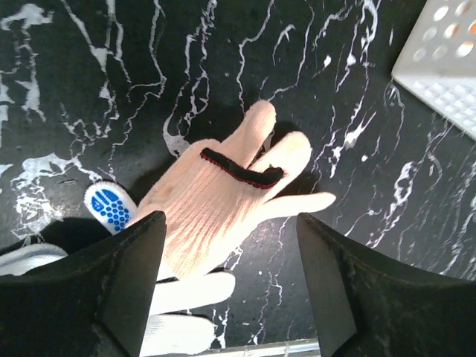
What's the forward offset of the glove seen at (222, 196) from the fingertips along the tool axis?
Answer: 1.7cm.
